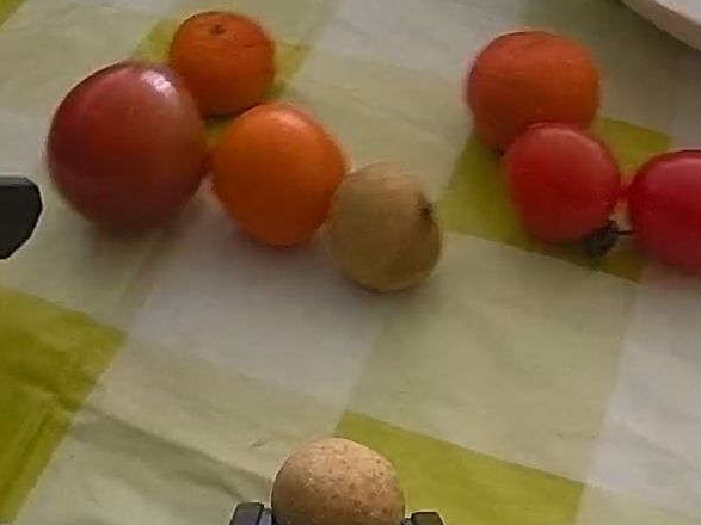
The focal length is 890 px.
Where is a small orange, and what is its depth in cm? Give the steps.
Position in the image: (274, 160)
Edges: (228, 125), (323, 220)
Apparent span = √((323 − 228)² + (220 − 125)²) = 134 px
Actual span ≈ 3.3 cm
Distance = focal length × actual span / apparent span = 890 × 3.3 / 134 = 21.9 cm
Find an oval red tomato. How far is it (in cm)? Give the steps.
Position in the image: (128, 133)
Edges: (69, 204), (185, 89)
Apparent span = √((185 − 69)² + (204 − 89)²) = 163 px
Actual span ≈ 4.1 cm
Distance = focal length × actual span / apparent span = 890 × 4.1 / 163 = 22.4 cm
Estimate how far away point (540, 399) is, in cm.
19.4
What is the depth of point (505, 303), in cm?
20.9
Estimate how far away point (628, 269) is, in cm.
21.2
